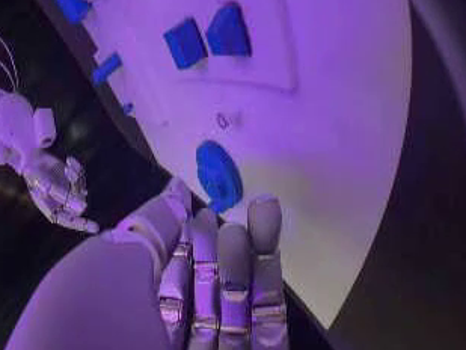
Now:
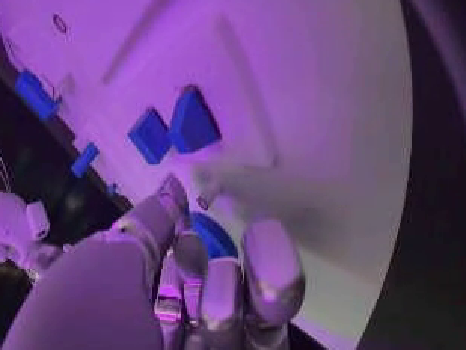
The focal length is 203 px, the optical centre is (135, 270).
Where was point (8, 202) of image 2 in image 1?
[15, 105]
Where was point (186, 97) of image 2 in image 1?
[226, 10]
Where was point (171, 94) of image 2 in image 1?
[212, 6]
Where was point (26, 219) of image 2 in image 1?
[32, 124]
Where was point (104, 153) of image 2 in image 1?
[127, 64]
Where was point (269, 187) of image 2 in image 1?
[285, 115]
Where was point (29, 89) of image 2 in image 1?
out of view
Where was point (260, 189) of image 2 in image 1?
[277, 116]
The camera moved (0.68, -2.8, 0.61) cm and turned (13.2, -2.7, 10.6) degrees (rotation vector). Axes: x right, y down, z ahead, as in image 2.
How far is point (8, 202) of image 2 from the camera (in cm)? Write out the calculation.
Match in image 1: (15, 105)
Lens distortion: too large to triangulate
Depth by eye ≈ 36.4 cm
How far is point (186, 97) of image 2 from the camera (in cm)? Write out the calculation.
Match in image 1: (226, 10)
Lens distortion: too large to triangulate
Depth by eye ≈ 6.9 cm
